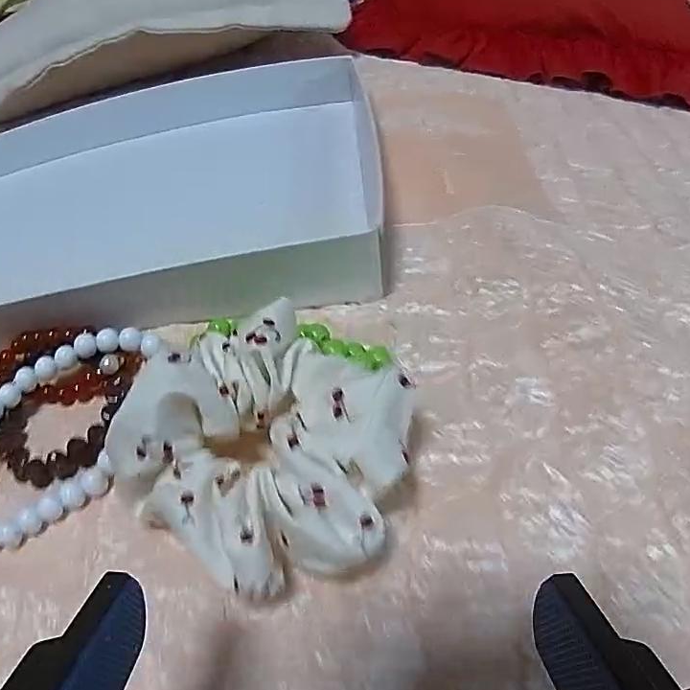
Question: right or left: where does the box at <198, 197> have to go to get to the cream scrunchie?
Answer: right

Question: The cream scrunchie is the goal; which way does the box at <198, 197> move relative to the camera: farther or closer?
Answer: closer

Question: Does the cream scrunchie come in narrower than 0.06 m? (yes/no)
Answer: no

